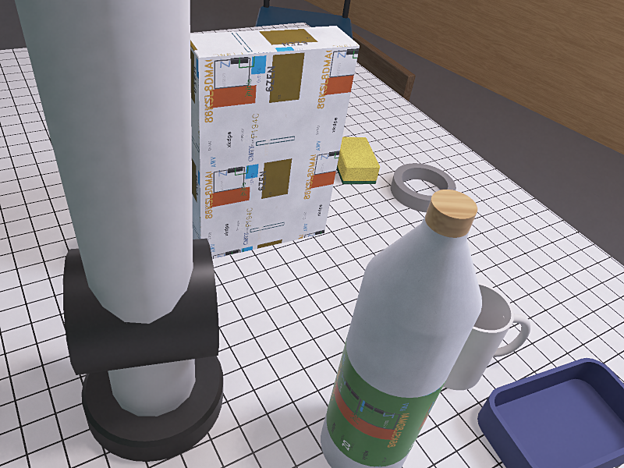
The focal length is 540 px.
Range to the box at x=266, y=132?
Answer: 62.1cm.
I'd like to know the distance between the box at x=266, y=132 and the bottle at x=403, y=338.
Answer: 33.3cm.
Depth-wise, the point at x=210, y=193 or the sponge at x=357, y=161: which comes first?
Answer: The point at x=210, y=193.
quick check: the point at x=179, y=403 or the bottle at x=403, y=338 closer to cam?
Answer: The bottle at x=403, y=338.
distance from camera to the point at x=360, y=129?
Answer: 102.4cm.
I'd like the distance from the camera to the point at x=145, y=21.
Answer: 23.9cm.
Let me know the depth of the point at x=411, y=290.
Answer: 36.1cm.
